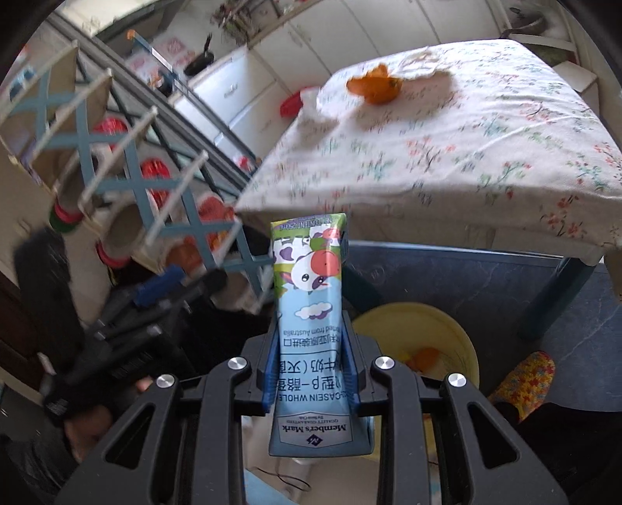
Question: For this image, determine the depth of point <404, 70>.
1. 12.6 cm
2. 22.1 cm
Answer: 2

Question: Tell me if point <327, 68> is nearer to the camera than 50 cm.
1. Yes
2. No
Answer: 2

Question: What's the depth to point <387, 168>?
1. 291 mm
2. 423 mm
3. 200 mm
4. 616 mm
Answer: 3

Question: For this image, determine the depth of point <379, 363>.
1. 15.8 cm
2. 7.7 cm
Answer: 2

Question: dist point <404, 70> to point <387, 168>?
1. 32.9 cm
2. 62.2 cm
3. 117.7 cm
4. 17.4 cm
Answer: 4

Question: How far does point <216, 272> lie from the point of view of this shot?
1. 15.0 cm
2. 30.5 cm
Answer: 1

